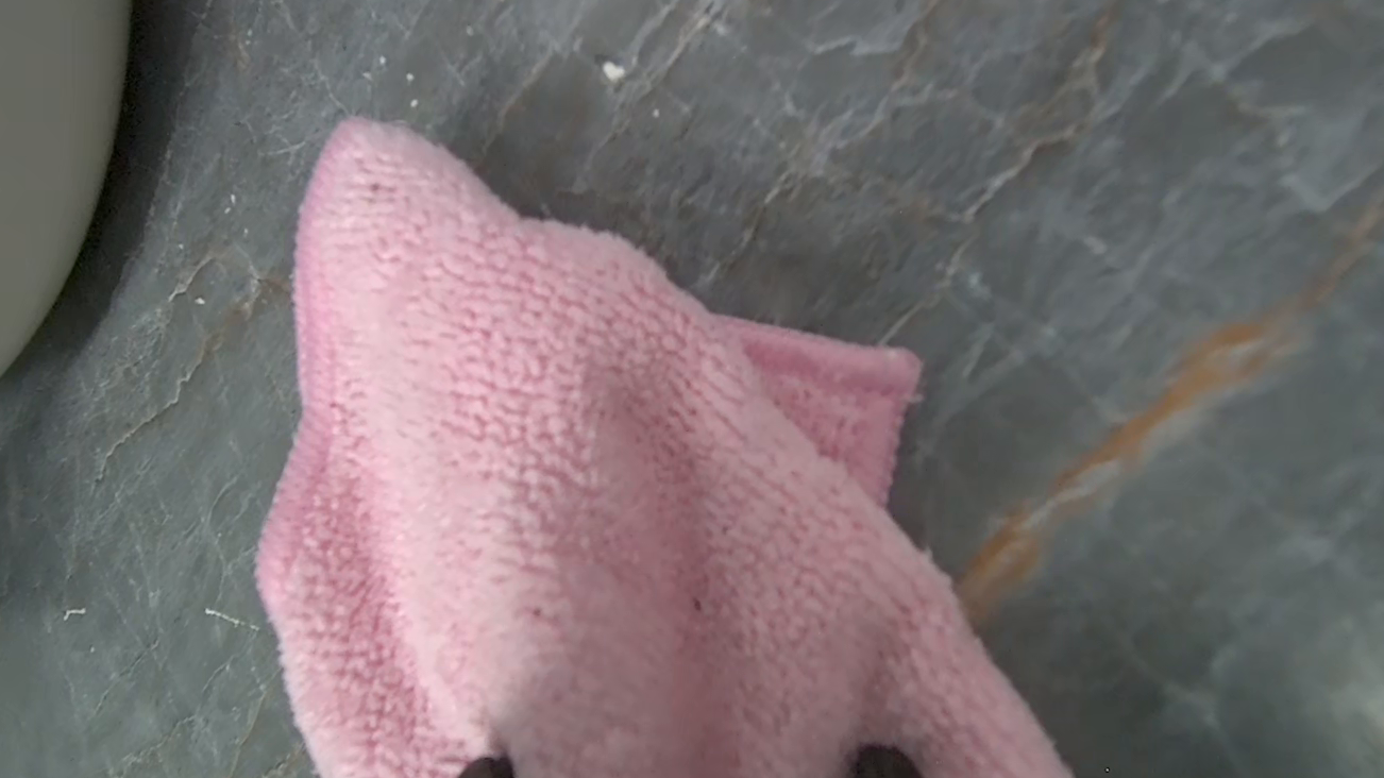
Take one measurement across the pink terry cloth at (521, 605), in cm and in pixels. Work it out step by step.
Actual span ≈ 9.6 cm
Opposite edges: (291, 698), (893, 457)
Apparent span = sqrt((893 - 291)^2 + (698 - 457)^2) = 648 px
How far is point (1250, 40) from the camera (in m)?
0.081
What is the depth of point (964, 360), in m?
0.096
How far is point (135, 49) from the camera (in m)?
0.202
